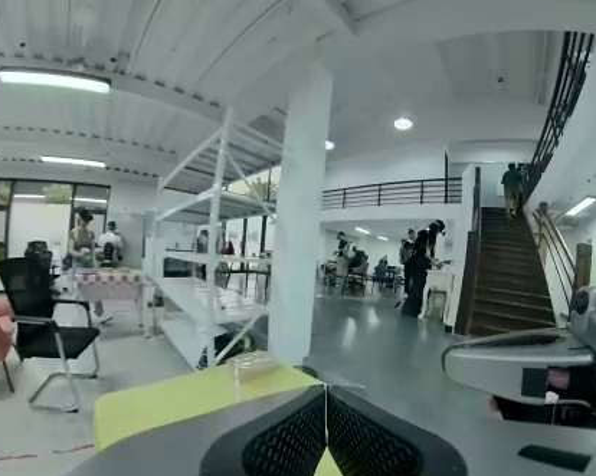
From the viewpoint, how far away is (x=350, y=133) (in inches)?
266.82

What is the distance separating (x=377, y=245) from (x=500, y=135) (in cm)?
510.1

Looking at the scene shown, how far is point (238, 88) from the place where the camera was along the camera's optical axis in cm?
232.3

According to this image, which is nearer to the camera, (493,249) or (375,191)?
(493,249)

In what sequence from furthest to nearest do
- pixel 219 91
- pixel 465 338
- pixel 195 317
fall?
pixel 219 91 > pixel 465 338 > pixel 195 317

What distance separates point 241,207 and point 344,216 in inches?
227.30

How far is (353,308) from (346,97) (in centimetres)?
510.6

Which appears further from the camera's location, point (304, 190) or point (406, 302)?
point (406, 302)

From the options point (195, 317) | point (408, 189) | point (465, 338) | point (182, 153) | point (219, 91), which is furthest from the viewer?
point (408, 189)

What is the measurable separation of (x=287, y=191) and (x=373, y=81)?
4.70 m

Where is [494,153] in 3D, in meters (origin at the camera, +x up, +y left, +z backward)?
(3.072, -6.173, -5.396)

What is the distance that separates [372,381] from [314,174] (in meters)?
1.56

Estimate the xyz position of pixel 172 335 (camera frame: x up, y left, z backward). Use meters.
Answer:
(-0.984, 1.368, -2.019)

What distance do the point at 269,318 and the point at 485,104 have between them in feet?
22.47

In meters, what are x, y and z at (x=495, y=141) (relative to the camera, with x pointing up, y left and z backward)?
(3.469, -6.215, -5.331)

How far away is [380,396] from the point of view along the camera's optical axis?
108.9 cm

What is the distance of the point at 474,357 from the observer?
104 mm

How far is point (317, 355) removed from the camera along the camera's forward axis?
65.78 inches

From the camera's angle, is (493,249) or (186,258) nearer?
(186,258)

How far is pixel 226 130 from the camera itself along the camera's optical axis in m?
1.36

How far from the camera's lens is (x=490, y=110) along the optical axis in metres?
4.18

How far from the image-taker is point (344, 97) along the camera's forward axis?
5.14 metres

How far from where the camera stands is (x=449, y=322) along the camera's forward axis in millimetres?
2153
